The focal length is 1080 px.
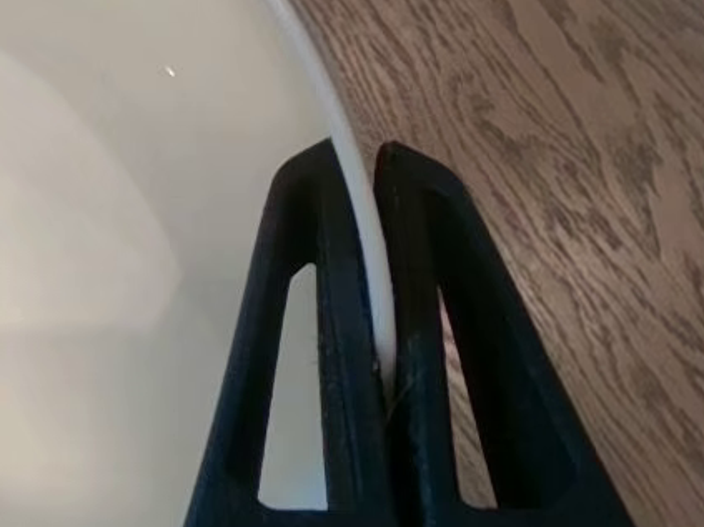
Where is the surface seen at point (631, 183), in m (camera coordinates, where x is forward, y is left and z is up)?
(0.700, -0.177, 0.052)

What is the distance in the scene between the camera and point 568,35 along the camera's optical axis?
70.9 cm

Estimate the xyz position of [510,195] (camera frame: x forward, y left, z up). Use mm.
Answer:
(688, -98, 44)

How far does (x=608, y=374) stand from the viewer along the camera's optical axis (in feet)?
2.245

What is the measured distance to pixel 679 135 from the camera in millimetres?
706

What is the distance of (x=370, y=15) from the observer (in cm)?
70.1

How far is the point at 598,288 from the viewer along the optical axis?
690mm

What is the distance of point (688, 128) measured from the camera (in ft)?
2.321

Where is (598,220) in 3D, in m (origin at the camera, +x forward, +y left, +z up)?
(0.696, -0.155, 0.028)

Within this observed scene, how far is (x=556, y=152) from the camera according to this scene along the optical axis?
2.294 ft

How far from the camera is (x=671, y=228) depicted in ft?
2.292

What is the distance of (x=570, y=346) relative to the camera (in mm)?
684
